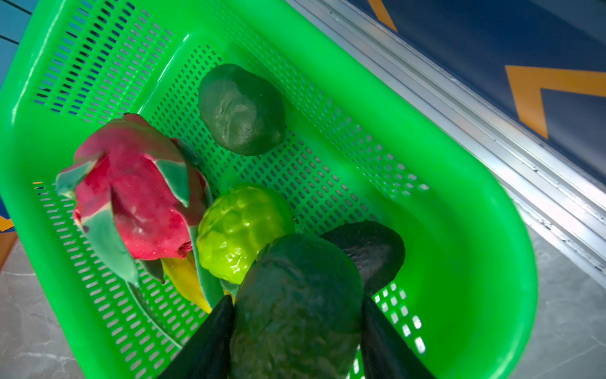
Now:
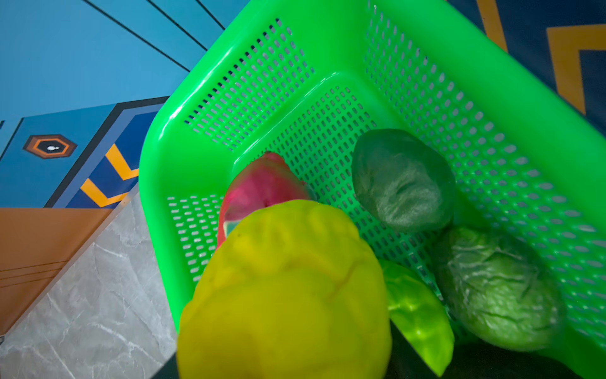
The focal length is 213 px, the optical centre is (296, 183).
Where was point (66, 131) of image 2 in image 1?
out of view
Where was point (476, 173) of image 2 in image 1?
[288, 85]
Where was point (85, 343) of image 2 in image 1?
[16, 377]
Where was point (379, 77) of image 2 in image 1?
[217, 24]
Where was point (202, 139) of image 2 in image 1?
[69, 120]
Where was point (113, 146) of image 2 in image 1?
out of view
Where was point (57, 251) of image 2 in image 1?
out of view
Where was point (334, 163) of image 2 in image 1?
hidden
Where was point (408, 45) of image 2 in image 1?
out of view
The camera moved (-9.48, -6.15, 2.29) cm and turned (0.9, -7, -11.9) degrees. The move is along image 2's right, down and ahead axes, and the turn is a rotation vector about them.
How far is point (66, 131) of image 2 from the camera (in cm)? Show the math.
Same point in image 1: out of view, so can't triangulate
Depth by eye ~ 27.6 cm
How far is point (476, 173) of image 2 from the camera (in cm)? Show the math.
Same point in image 1: (288, 85)
Lens distortion: small
Without the rotation = (288, 85) rotated by (-0.9, 7, 11.9) degrees = (334, 91)
Shift in x = 334 - 476 = -142 px
Pixels from centre = 334 - 296 = 38 px
Depth = (focal length * move right - pixels from centre * move ahead) / shift = (213 * (-9.48) - 38 * 2.29) / (-142) = (-2019.24 - 87.02) / (-142) = -2106.26 / (-142) = 14.8 cm
